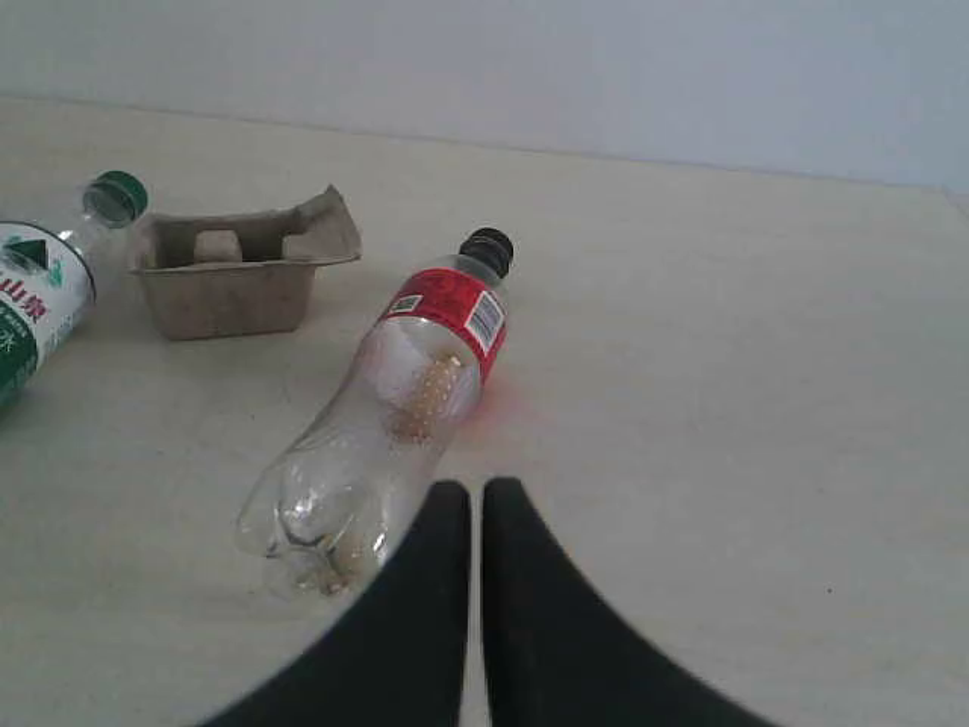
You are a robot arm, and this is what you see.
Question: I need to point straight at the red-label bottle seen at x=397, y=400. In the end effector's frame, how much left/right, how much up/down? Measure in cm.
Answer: 3.5 to the left / 7.0 down

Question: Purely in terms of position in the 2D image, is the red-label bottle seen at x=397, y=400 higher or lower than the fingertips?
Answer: higher

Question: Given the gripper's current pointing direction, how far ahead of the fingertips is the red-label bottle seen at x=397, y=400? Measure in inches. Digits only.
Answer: 7.7

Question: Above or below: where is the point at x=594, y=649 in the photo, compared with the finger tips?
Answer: below

